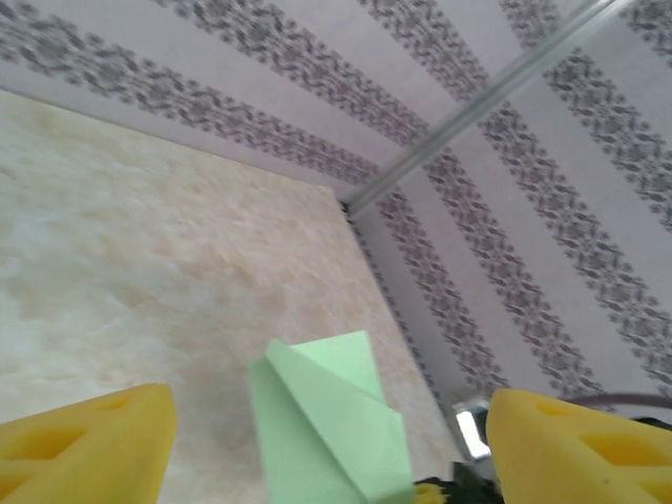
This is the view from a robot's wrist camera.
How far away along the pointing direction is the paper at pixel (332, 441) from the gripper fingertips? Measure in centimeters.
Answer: Roughly 10.9 centimeters.
